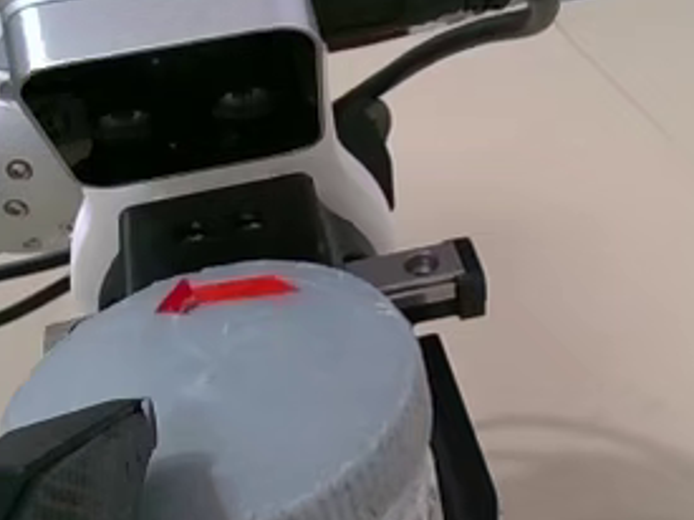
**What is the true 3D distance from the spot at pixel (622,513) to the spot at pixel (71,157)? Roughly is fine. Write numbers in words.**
Twenty-two centimetres

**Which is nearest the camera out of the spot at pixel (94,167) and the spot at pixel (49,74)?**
The spot at pixel (49,74)

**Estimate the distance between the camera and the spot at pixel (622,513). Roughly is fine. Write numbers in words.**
Thirty-one centimetres

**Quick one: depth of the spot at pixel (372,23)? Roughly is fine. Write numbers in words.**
Sixteen centimetres

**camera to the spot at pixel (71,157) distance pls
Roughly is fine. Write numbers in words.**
Fifteen centimetres

